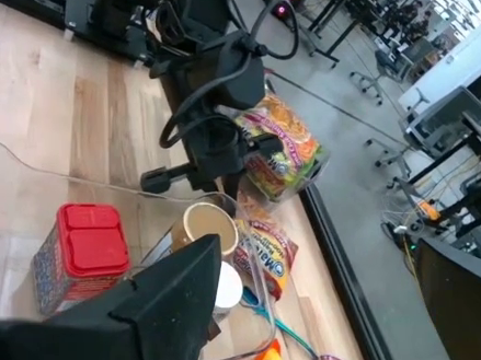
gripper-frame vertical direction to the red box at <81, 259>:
down
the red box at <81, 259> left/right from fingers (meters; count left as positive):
0.16
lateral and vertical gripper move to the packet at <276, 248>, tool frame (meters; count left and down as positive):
[0.03, 0.19]
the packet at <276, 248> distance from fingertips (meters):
0.39
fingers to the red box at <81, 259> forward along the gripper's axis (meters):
0.13
